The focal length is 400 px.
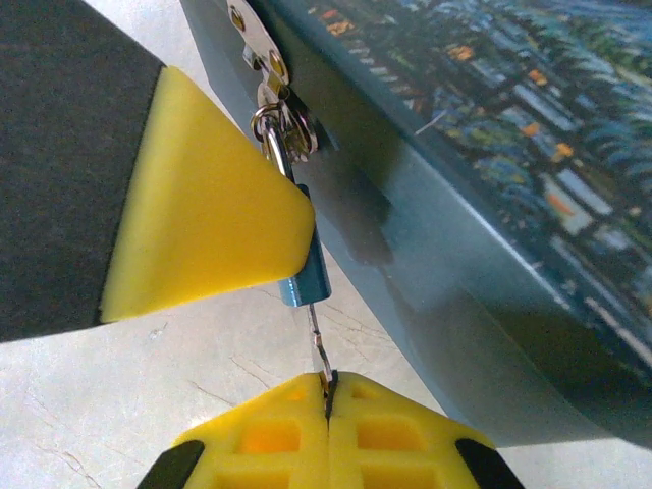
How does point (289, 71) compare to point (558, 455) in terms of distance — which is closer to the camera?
point (289, 71)

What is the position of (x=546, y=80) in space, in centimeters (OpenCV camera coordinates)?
(2.9, -2.2, 5.2)

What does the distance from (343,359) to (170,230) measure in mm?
116

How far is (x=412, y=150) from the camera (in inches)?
1.99

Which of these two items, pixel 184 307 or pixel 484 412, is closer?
pixel 484 412

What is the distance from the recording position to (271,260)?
0.071 m

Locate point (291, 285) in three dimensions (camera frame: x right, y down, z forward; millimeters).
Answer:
(-6, 8, 81)

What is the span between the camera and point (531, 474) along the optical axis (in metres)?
0.125

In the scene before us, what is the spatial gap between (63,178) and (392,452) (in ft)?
0.192

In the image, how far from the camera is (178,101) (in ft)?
0.168

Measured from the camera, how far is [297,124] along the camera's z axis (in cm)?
8.7

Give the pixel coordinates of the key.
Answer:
(319, 345)

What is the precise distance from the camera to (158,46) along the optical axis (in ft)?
0.828

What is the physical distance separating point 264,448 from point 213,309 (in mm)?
117

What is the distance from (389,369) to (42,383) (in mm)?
183

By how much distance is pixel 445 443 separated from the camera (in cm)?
6.2

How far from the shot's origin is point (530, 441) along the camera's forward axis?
0.074 meters

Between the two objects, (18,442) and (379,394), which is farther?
(18,442)
